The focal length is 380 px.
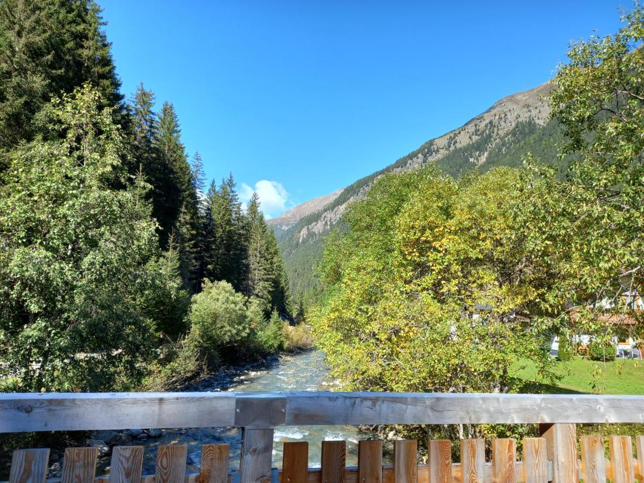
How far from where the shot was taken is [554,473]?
7.62 ft

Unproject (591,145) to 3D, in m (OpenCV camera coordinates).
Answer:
(5.70, -2.04, 8.04)

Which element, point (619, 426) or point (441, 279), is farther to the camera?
point (441, 279)

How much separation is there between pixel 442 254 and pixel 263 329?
76.5 ft

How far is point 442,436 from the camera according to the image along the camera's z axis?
855 cm

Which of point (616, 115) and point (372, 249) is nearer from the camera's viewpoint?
point (616, 115)

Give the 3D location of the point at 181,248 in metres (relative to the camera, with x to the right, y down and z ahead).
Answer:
(-12.89, 0.62, 34.84)

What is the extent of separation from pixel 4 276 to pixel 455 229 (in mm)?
10639

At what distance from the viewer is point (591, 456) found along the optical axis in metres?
2.45

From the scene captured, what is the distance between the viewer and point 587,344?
762 cm

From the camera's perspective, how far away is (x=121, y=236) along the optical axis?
28.1 feet

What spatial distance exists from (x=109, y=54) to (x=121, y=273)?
21968mm

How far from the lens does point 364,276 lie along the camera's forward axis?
407 inches

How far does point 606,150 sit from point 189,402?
875 cm

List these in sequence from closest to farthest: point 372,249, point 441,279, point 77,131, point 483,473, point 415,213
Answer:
point 483,473 < point 77,131 < point 441,279 < point 415,213 < point 372,249

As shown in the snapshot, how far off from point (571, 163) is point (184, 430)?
1282 centimetres

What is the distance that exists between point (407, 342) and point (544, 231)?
3.57 m

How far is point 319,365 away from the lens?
22.6 m

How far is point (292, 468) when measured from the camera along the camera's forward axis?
194 centimetres

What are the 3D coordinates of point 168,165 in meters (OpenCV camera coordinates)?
(-14.52, -7.22, 35.84)

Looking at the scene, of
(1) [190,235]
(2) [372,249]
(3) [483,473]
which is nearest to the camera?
(3) [483,473]

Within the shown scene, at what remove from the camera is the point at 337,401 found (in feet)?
6.55

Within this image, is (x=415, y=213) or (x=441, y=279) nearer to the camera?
(x=441, y=279)
